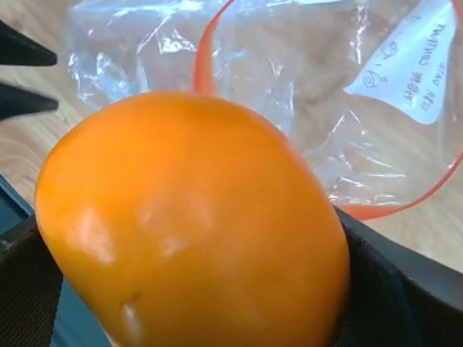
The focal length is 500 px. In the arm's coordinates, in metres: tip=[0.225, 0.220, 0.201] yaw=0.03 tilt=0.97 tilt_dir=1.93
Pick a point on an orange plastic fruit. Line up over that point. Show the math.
Orange plastic fruit: at (196, 262)
Spot straight below the gripper: (323, 184)
Gap right in the image ~ 0.027 m (as if seen from straight overhead; perspective puts the point's pixel left of the landing spot)
Gap up in the image ~ -0.003 m
Image right, in the arm's axes = (cos(yaw), sin(yaw)) = (cos(0.03), sin(0.03)) = (1.000, 0.030)
Image up, in the arm's axes = (-sin(yaw), cos(yaw)) = (-0.030, 1.000)
Move = gap right * image right + gap up * image up = 0.027 * (1.000, 0.030) + (-0.003) * (-0.030, 1.000) = (0.027, -0.002) m
Goal = tip + move = (0.225, 0.220) + (0.027, -0.002) = (0.252, 0.218) m
Distance to move = sqrt(0.027**2 + (-0.002)**2) = 0.027 m
Lined up to begin with (within 0.02 m)? 0.027 >= 0.02, so no
